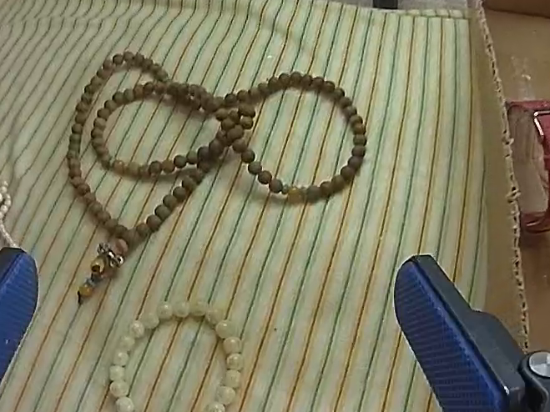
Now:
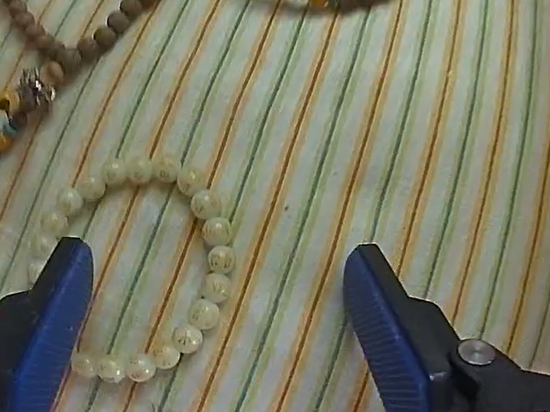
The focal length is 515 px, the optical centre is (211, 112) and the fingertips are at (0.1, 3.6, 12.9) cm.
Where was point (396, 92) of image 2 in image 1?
[346, 252]
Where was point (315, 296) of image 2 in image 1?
[295, 382]
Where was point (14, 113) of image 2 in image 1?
[97, 272]
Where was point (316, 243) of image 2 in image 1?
[294, 350]
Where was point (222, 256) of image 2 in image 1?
[236, 359]
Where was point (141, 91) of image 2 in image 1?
[180, 258]
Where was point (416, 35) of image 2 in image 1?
[359, 213]
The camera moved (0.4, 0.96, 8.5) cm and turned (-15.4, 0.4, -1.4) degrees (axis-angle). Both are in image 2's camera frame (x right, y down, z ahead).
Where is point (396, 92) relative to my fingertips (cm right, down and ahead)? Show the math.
In image 1: (346, 252)
Lens distortion: small
With the camera's turn undone = (346, 252) rotated by (15.4, -0.4, 1.4) degrees = (336, 113)
Parallax in x = 336 − 396 = -60 px
Pixels from centre = 336 − 211 = 125 px
Depth = (focal length × move right − pixels from centre × move ahead) / parallax = (515 × 0.4 − 125 × 8.5) / (-60) = (206 − 1062.5) / (-60) = -856.5 / (-60) = 14.3 cm
Right of the camera ≈ 5.4 cm
Down from the camera ≈ -0.6 cm
Offset = (right, down, depth) − fingertips = (5.4, -0.6, 14.3) − (0.1, 3.6, 12.9) = (5.3, -4.2, 1.4) cm
Between the fingers? no
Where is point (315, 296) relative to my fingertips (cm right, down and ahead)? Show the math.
In image 1: (295, 382)
Lens distortion: too large to triangulate
Depth by eye ≈ 12.4 cm
Right of the camera ≈ 2.7 cm
Down from the camera ≈ 4.7 cm
Offset = (right, down, depth) − fingertips = (2.7, 4.7, 12.4) − (0.1, 3.6, 12.9) = (2.6, 1.1, -0.5) cm
Between the fingers? maybe
